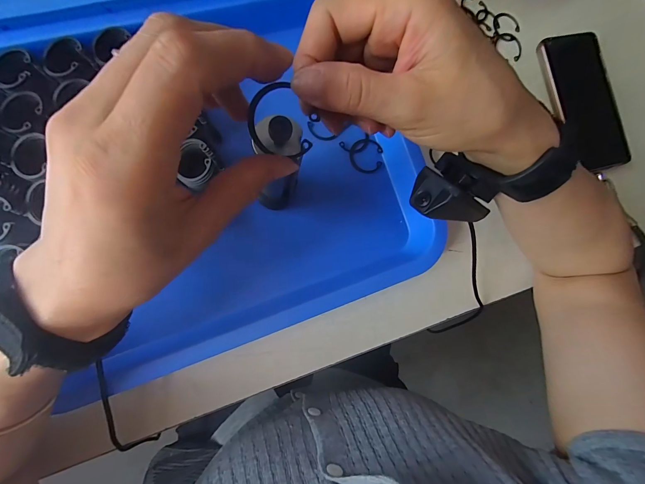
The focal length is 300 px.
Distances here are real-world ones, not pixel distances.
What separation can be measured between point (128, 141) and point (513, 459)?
296 mm

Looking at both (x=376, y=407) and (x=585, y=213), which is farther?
(x=376, y=407)

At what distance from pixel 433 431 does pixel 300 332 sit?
13.6 cm

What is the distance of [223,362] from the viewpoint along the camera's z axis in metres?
0.284

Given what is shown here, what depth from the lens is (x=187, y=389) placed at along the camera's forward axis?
27.5 cm

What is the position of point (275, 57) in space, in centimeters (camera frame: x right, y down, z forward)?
(-1.7, -6.6, 10.9)

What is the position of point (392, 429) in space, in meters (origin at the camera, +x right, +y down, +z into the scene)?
(0.055, 0.147, 0.237)

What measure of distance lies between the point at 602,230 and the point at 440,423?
0.638 feet

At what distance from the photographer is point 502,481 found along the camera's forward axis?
0.184 metres

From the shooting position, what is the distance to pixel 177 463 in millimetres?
382

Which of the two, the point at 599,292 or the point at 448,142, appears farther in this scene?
the point at 599,292

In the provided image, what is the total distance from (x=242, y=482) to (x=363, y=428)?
9.6 centimetres

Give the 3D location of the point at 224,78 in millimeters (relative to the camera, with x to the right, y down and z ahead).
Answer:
(-31, -52, 96)

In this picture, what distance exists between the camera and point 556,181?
0.597 ft

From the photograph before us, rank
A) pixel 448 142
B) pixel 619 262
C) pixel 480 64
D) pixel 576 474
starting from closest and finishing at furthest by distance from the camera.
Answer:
pixel 480 64 < pixel 448 142 < pixel 576 474 < pixel 619 262

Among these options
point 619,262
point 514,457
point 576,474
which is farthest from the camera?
point 619,262

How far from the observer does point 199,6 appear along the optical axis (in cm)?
28.6

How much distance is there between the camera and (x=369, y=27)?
0.442ft

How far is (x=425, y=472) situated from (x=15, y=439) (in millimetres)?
259

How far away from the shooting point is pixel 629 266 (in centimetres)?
25.1

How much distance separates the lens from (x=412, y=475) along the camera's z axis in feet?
0.659

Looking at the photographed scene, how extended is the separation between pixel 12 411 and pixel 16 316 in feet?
0.267

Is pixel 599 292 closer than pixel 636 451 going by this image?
No
